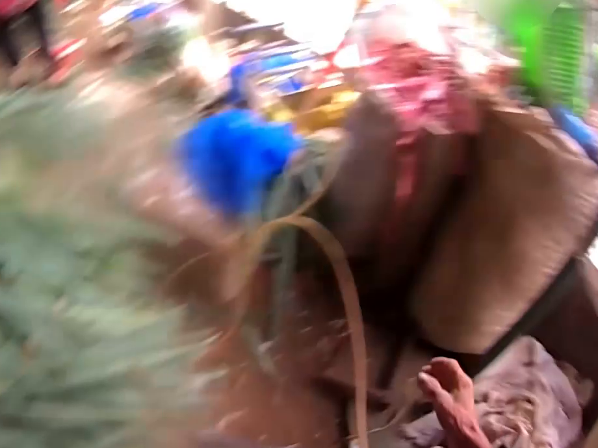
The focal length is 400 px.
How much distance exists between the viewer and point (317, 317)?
3.795 ft

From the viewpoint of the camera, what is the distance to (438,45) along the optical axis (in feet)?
3.43

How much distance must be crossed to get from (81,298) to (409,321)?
31.43 inches

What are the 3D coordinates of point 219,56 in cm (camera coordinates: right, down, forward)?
(-39.7, -91.9, 203.2)

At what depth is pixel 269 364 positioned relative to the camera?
3.443 ft

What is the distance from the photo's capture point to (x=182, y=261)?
3.202 feet

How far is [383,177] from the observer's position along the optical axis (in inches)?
38.82

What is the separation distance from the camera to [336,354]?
3.636ft

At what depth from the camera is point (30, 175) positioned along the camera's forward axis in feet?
3.45

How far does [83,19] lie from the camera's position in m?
3.22

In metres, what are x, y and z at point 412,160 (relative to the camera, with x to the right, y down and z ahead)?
(0.285, -0.146, 0.947)

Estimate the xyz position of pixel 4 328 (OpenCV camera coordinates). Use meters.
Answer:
(-0.463, 0.185, 0.504)

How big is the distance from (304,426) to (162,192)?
755mm

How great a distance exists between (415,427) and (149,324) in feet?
2.25

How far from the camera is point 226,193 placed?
1031 mm
